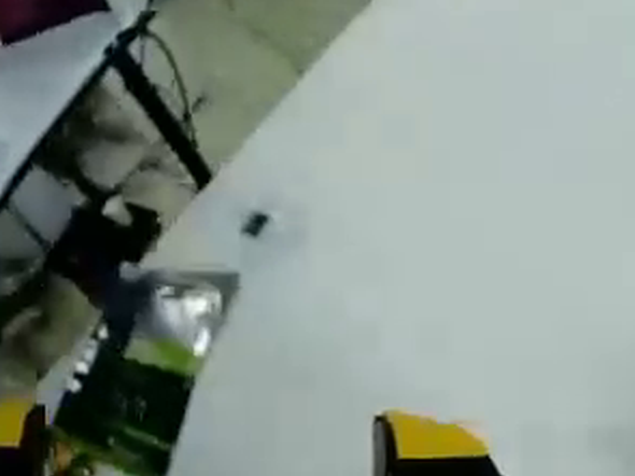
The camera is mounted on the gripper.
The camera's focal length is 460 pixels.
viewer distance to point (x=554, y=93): 33.8 cm
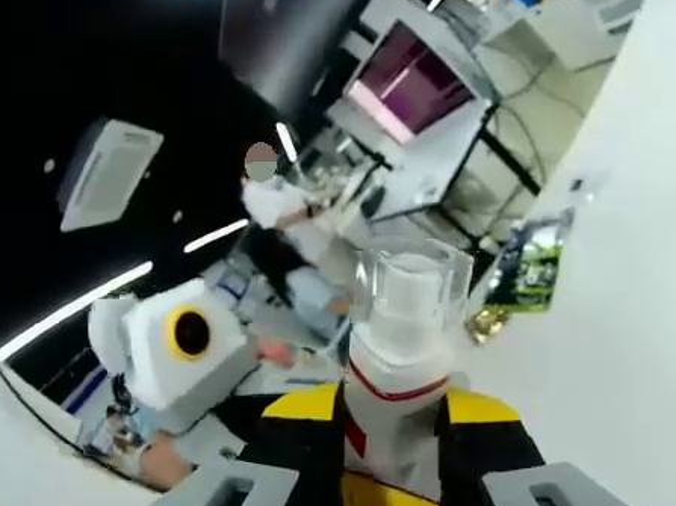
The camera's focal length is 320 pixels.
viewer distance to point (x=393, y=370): 8.6 cm
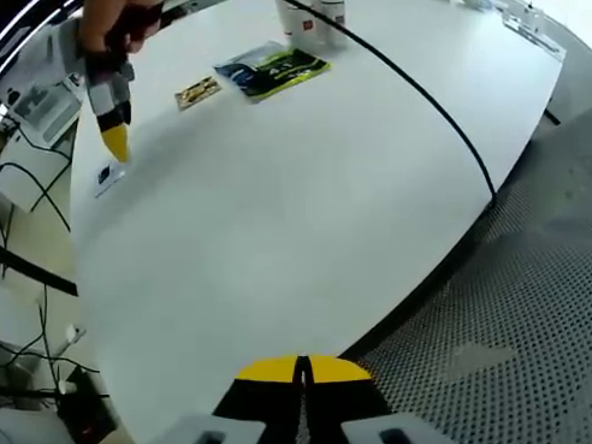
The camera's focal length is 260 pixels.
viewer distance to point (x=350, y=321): 15.4 cm
